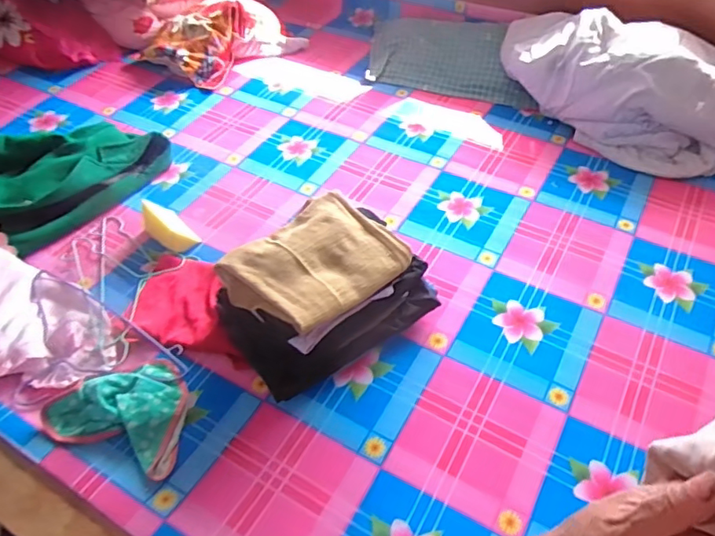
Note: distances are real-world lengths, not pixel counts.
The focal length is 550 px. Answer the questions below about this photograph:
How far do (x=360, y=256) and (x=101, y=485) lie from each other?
56.7 centimetres

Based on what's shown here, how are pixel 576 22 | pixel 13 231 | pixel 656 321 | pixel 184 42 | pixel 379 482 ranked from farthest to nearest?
pixel 184 42, pixel 576 22, pixel 13 231, pixel 656 321, pixel 379 482

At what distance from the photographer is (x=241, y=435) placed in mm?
941

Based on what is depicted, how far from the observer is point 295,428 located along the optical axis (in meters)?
0.945

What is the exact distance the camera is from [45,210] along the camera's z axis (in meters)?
1.326

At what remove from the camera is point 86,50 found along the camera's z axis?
5.750 feet

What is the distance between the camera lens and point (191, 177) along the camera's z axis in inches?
54.93

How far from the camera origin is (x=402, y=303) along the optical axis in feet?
3.403

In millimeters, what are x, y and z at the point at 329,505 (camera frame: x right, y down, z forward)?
(-44, 374, 861)

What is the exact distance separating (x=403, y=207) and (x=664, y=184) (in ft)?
2.110

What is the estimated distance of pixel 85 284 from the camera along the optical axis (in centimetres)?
116.1

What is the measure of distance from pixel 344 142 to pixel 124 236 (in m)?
0.596

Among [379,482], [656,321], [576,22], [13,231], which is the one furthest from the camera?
[576,22]

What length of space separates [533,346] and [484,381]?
5.12 inches

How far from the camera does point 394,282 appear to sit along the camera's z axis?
0.969 metres

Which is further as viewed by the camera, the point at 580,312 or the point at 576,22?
the point at 576,22

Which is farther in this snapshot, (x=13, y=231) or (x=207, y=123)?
(x=207, y=123)

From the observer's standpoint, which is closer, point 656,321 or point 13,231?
point 656,321

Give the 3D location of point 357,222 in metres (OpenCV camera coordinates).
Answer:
(-0.001, -0.083, 1.002)

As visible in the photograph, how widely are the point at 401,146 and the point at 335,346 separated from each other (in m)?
0.653

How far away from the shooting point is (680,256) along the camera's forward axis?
1163mm

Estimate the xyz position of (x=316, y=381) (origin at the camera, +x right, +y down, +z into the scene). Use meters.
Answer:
(-0.075, 0.205, 0.990)

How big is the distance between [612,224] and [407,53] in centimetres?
83.0
